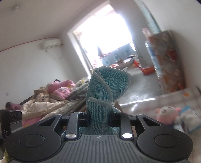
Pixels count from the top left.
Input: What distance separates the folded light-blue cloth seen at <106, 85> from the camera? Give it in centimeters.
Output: 11.7 cm
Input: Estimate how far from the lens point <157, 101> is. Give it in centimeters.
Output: 47.9 cm
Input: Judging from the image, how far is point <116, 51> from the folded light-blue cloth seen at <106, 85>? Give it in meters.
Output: 4.073 m
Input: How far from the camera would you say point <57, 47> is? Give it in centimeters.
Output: 335.9 cm
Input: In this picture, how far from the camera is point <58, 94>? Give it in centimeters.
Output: 125.0 cm
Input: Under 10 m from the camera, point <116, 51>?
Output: Yes
